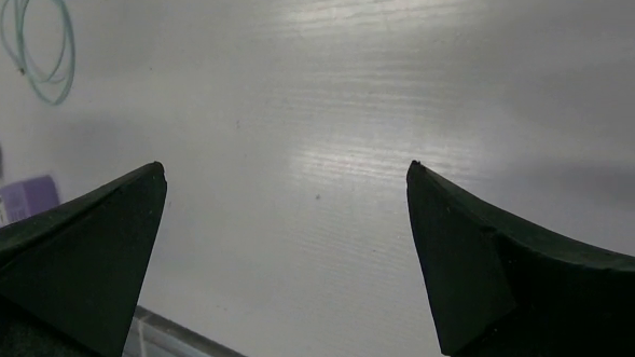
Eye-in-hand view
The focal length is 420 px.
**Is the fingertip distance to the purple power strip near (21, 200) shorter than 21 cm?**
no

